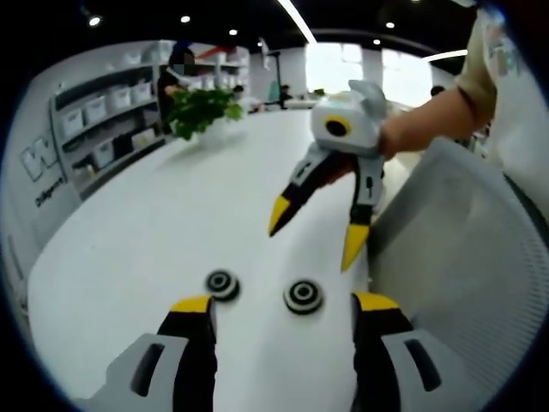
1. Which lies at a shorter distance from the camera: the point at (142,318) or the point at (298,154)?
The point at (142,318).
2. I'm checking: the point at (431,258) further than 3.7 inches from the camera? Answer yes or no.
Yes.
3. Which lies at the greater depth: the point at (177,112) or the point at (377,184)?
The point at (177,112).
4. Does the point at (419,172) fall at a range of less than 3 inches from the camera? Answer yes or no.
No.
